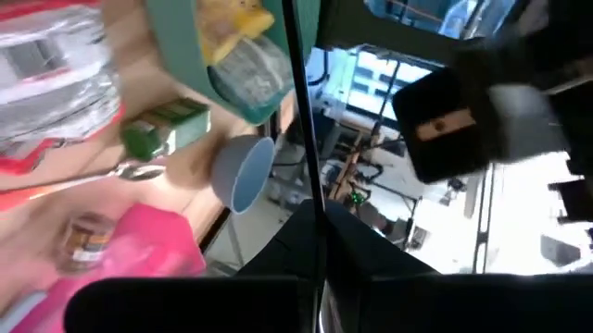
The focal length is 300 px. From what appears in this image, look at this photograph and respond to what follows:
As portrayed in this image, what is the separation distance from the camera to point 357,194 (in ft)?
12.87

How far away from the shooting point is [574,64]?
12.6cm

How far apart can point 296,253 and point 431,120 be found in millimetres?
143

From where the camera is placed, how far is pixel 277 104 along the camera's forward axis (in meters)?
0.38

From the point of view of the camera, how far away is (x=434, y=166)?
0.17 meters

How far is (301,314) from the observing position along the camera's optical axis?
36 mm

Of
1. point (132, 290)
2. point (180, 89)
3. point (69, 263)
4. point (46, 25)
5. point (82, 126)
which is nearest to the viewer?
point (132, 290)

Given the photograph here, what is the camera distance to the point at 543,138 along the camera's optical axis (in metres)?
0.13

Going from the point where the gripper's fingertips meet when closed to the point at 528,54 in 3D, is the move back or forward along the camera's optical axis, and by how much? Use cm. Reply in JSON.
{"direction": "forward", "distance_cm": 2.9}

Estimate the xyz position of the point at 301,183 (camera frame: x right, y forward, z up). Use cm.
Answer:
(9.0, 392.9, -24.3)

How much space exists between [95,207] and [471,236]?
3.92 metres

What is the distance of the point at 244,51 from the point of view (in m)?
0.35

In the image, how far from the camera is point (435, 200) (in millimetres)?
3733

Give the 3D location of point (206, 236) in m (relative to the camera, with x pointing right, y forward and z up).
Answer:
(-0.183, 0.626, -0.148)

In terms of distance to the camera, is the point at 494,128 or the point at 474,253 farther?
the point at 474,253

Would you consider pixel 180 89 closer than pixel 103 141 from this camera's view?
No

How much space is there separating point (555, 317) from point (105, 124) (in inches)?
11.90

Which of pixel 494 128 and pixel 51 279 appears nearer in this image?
pixel 494 128

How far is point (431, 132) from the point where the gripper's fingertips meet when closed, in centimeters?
10.4

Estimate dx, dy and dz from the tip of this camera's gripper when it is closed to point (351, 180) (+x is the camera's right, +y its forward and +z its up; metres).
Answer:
(0.703, 3.687, -0.182)

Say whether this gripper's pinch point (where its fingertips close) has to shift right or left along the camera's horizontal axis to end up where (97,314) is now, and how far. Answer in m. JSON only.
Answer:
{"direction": "left", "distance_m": 0.035}

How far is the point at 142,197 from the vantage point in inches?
15.58

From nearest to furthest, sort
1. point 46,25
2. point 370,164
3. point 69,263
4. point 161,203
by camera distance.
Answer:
point 46,25, point 69,263, point 161,203, point 370,164

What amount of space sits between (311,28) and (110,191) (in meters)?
0.33

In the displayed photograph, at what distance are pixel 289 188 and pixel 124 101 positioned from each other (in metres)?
3.71

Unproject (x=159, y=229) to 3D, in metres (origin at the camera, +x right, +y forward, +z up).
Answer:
(-0.168, 0.377, -0.081)

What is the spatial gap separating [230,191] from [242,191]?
102 mm
